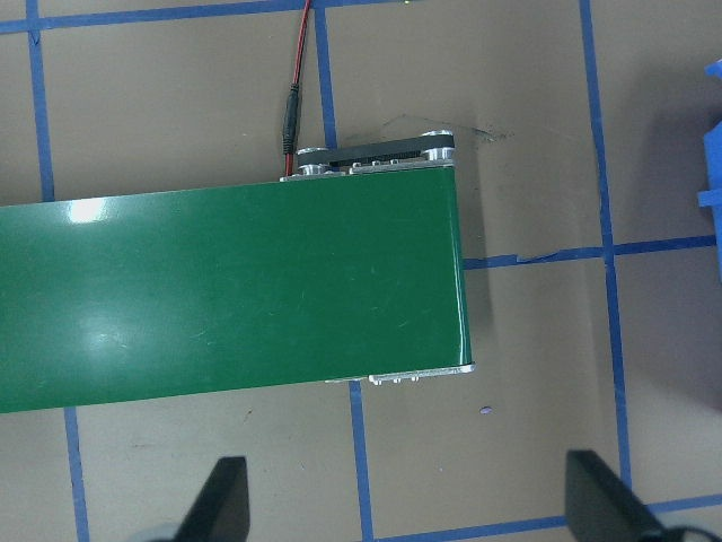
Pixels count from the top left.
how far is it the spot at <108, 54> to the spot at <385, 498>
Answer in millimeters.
About 448 mm
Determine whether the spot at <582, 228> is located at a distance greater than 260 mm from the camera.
Yes
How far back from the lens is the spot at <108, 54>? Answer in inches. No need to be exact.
About 17 in
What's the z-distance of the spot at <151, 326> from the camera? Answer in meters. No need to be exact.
About 0.38 m
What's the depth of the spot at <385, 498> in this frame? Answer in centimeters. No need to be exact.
About 46 cm
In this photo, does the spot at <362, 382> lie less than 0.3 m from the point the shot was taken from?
No
